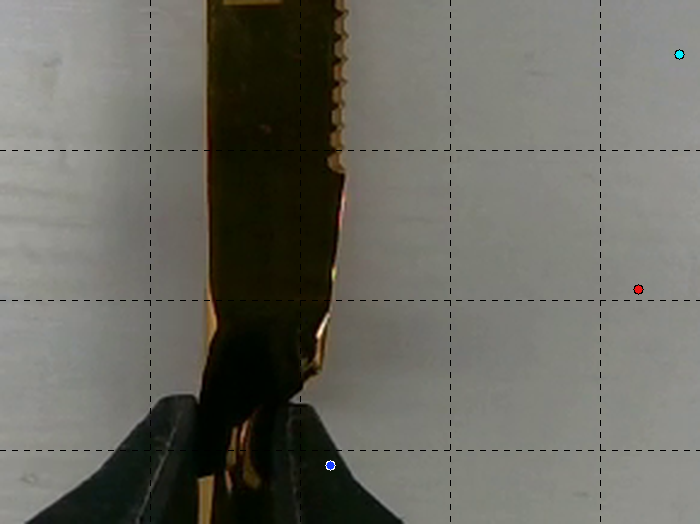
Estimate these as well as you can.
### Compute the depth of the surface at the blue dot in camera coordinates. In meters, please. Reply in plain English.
0.110 m, roughly.

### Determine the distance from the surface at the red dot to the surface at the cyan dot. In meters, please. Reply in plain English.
Close to 0.039 m.

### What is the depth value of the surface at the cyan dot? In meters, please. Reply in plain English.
0.149 m, roughly.

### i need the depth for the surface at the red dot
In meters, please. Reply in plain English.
It's about 0.164 m away.

